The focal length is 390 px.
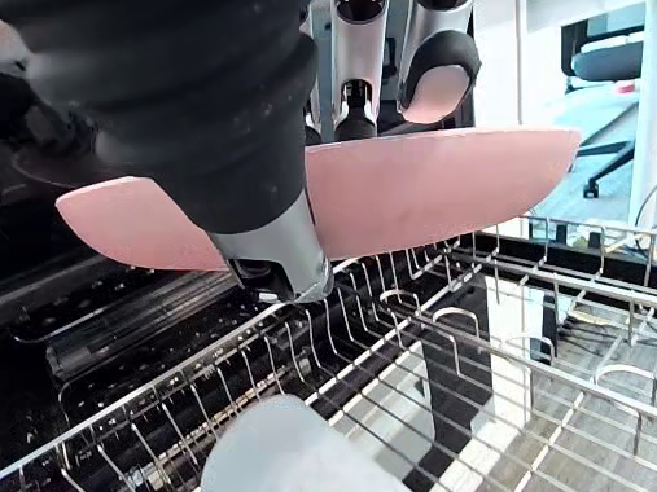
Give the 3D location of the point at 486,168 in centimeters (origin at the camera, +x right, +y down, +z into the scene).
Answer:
(4.3, -2.1, 11.1)

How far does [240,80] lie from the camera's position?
4.8 centimetres

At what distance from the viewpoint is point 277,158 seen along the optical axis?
61 mm

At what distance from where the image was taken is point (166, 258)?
0.131m

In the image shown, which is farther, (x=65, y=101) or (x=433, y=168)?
(x=433, y=168)

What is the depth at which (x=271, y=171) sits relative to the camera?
62 millimetres

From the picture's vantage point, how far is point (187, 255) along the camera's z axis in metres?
0.128

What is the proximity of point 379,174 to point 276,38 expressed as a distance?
2.25 inches

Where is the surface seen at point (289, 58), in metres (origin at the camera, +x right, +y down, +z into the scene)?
(-0.005, -0.025, 0.052)

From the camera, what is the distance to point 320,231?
0.113 m

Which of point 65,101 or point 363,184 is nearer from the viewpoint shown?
point 65,101

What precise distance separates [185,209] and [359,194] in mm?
52

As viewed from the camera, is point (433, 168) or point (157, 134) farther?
point (433, 168)

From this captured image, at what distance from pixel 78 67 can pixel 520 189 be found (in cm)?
12.1

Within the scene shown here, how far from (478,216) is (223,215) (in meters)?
0.088

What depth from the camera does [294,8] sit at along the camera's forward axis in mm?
47

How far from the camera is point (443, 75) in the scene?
12.9 cm

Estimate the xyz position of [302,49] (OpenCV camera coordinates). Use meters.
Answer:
(-0.004, -0.027, 0.053)

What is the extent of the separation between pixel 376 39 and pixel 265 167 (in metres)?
0.114

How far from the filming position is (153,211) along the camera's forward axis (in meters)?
0.107
